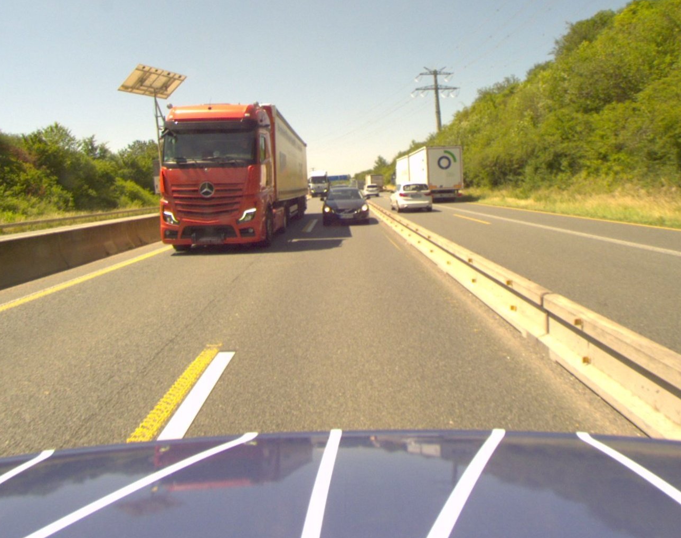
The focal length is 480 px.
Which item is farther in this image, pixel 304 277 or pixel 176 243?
pixel 176 243

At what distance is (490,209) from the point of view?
2499 cm

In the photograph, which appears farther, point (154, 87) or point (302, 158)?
point (302, 158)

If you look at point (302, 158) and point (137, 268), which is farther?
point (302, 158)

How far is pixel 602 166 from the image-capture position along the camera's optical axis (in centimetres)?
2342

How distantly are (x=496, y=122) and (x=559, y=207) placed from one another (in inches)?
1224

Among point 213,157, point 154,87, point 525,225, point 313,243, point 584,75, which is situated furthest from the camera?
point 584,75

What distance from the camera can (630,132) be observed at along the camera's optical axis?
19897 millimetres

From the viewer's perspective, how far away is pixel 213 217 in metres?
11.2

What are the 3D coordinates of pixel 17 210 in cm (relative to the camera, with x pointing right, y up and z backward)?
(-2800, 508, -4099)

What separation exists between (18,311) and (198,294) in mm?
2533

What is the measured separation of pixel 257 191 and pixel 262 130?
1.53 metres

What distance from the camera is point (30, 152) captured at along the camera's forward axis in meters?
49.8

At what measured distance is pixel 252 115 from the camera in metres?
11.3

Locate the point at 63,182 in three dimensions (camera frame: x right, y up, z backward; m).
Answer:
(-30.28, 9.45, -51.18)

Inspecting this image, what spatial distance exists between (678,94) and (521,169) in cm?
1820

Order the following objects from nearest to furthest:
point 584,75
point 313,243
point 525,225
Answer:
1. point 313,243
2. point 525,225
3. point 584,75

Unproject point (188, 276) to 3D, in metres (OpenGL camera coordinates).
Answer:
(-2.99, -0.10, -9.48)

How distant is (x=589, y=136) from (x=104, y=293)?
83.6 ft

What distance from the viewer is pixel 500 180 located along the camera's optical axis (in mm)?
37020

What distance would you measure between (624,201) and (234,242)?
1618 centimetres

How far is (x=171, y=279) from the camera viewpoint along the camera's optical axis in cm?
913

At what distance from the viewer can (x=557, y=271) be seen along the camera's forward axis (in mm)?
8635
